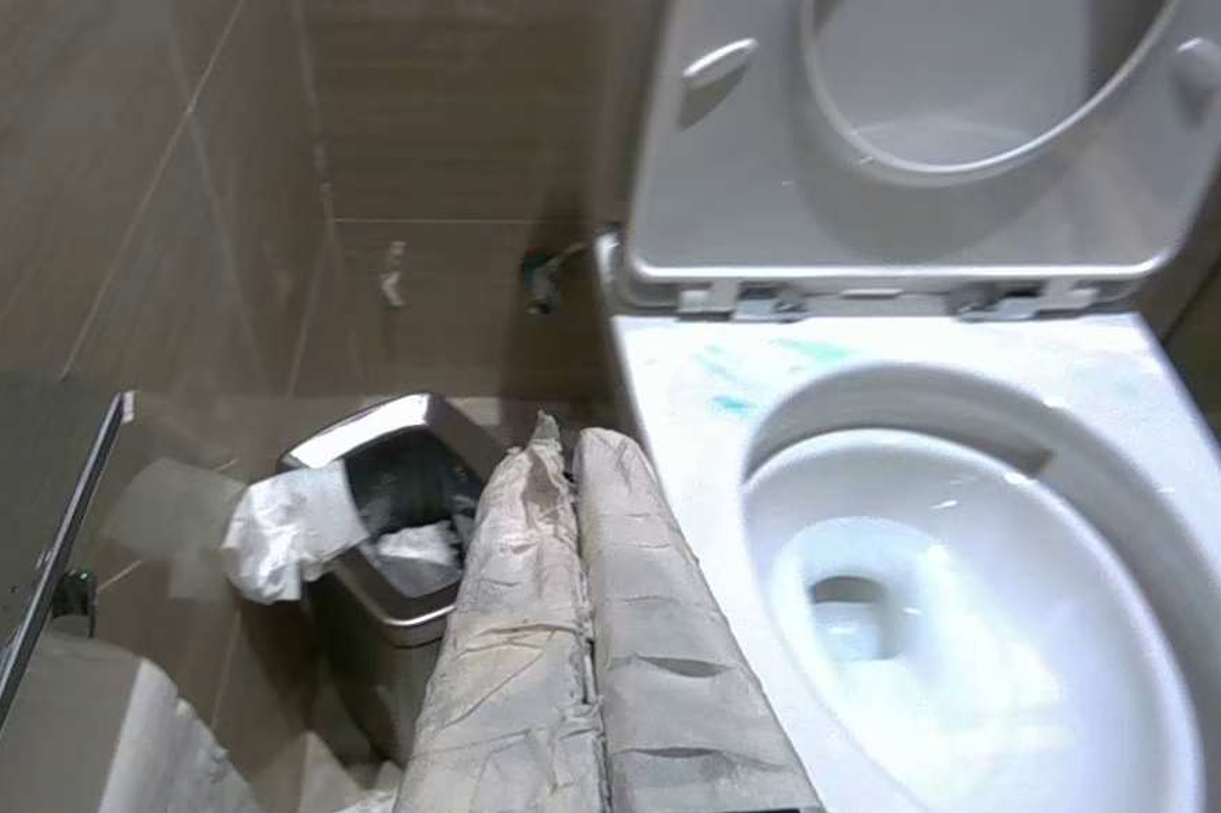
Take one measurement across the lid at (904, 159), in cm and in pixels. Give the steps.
True size ≈ 39.3 cm
Edges: (639, 159), (1218, 159)
Apparent size = 1218 - 639 = 579 px
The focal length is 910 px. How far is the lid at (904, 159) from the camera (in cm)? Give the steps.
Depth = focal length * true size / apparent size = 910 * 39.3 / 579 = 61.8 cm
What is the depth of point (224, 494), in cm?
68.9
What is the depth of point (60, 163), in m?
0.414
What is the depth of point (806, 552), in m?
0.719
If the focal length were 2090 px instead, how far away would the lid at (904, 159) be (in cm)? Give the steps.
Depth = focal length * true size / apparent size = 2090 * 39.3 / 579 = 141.9 cm
